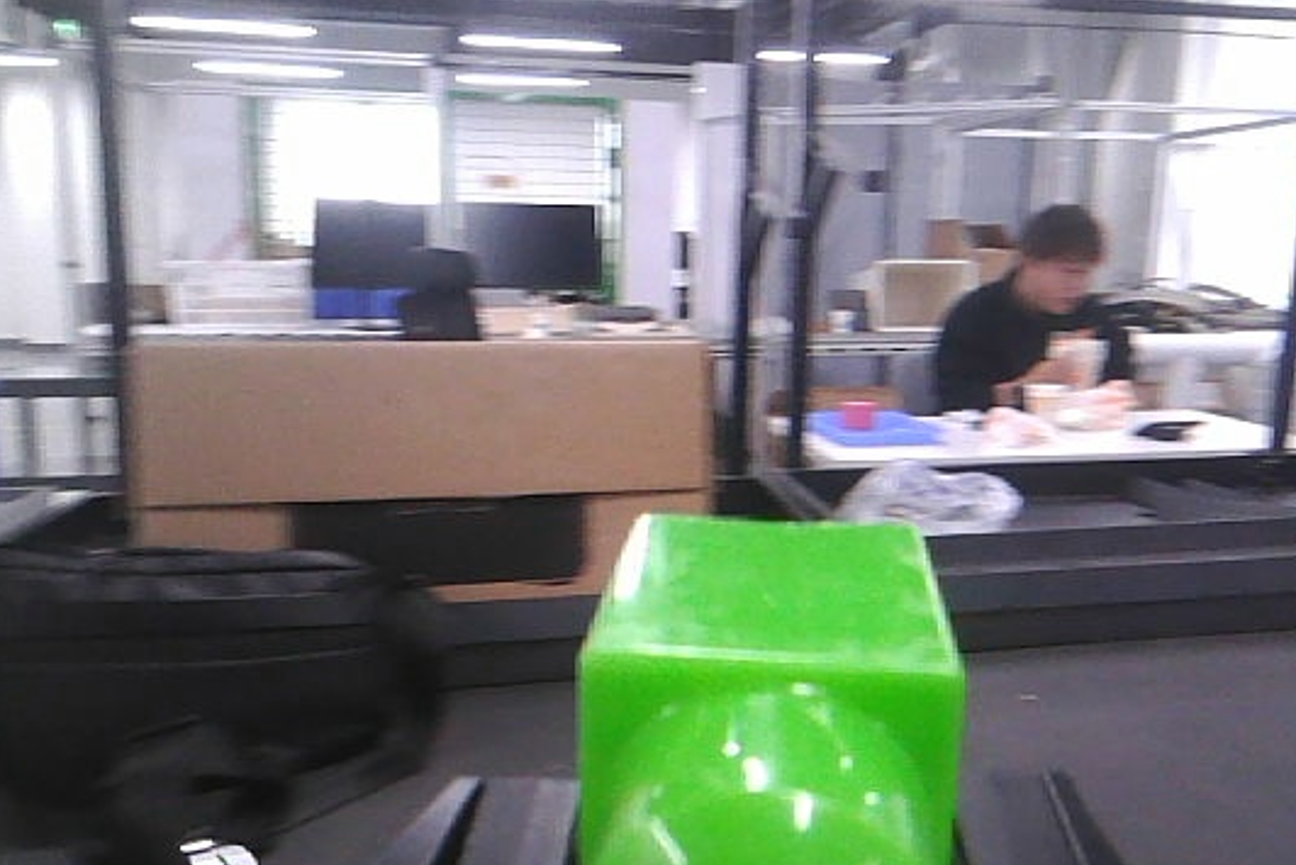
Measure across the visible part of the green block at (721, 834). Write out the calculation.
Actual size ≈ 3.0 cm
Endpoints: (578, 830), (953, 842)
Apparent size = √((953 − 578)² + (842 − 830)²) = 375 px
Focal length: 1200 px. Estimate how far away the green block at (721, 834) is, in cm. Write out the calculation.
Distance from the camera = focal length × actual size ÷ apparent size = 1200 × 3.0 ÷ 375 = 9.6 cm
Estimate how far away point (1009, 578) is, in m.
1.039
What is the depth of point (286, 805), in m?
0.717
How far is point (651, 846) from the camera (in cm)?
8.7
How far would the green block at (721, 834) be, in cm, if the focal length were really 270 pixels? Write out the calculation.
Distance from the camera = focal length × actual size ÷ apparent size = 270 × 3.0 ÷ 375 = 2.2 cm
